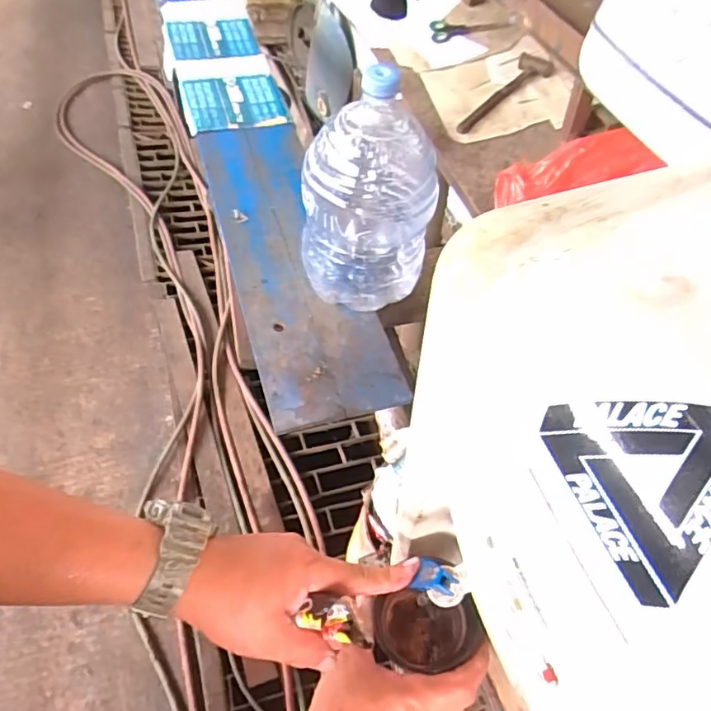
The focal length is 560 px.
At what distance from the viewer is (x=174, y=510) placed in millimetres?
371

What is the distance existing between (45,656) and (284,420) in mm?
747

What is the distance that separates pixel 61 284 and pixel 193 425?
0.675 m

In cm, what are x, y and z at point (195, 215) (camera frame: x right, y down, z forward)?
(-54.8, -48.0, 193.3)

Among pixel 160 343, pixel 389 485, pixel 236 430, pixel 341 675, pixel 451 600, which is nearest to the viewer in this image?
pixel 451 600

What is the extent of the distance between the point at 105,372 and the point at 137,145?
1.018 meters

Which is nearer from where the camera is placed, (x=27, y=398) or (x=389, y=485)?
(x=389, y=485)

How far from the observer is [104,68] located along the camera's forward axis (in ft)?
7.369

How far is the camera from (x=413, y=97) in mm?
1021

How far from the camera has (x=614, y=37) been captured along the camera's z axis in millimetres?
469

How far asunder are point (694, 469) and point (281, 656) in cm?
30.2

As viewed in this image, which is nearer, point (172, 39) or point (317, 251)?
point (317, 251)

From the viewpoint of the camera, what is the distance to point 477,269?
0.238 m

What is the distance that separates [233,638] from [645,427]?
0.300 m

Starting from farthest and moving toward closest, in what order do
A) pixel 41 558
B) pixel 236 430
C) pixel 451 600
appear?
pixel 236 430 > pixel 451 600 > pixel 41 558

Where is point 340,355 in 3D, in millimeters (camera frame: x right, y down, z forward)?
(-29, 1, 1067)

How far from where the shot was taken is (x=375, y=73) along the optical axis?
0.822 metres

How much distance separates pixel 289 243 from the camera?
1207 millimetres

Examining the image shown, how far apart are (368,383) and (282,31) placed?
200.1 centimetres

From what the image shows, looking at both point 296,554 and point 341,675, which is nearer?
point 296,554

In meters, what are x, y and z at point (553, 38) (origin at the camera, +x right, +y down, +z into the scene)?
(0.235, -0.376, 0.668)

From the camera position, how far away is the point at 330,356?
41.75 inches

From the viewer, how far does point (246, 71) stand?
1.620 m
